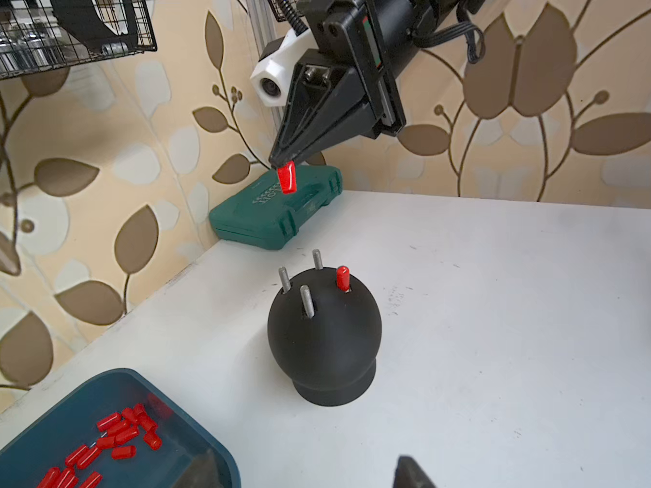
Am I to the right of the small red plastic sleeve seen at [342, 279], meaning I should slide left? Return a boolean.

false

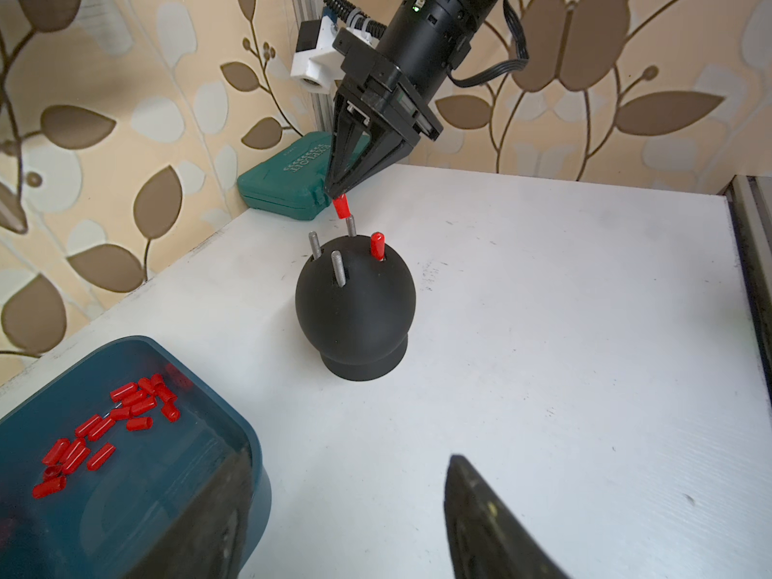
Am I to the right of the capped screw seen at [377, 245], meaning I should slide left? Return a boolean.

false

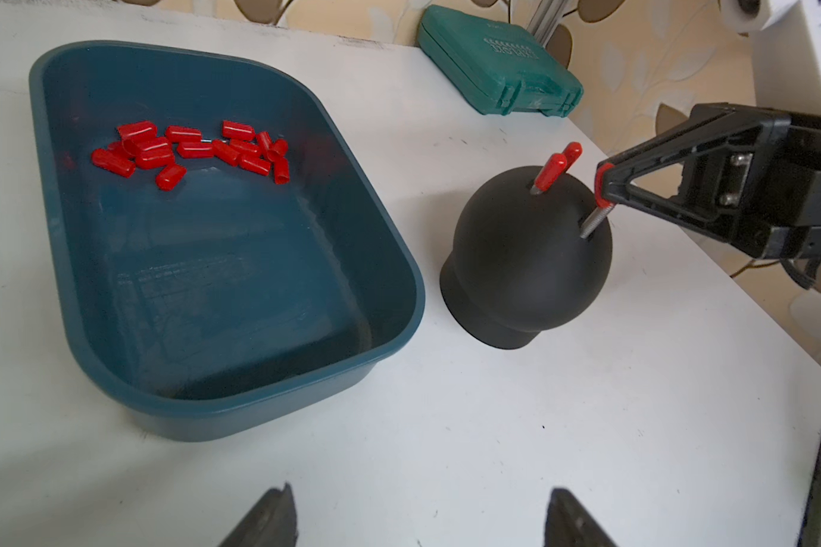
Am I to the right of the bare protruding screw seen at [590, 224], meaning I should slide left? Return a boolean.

false

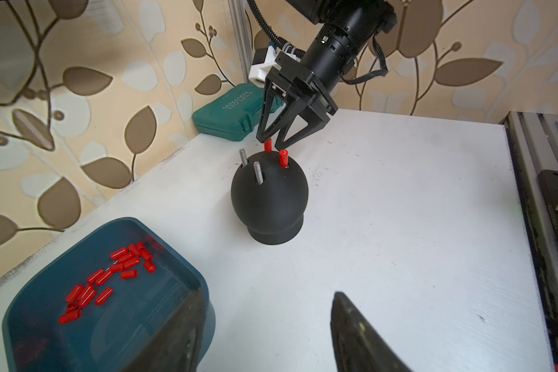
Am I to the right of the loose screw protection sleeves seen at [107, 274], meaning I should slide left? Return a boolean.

true

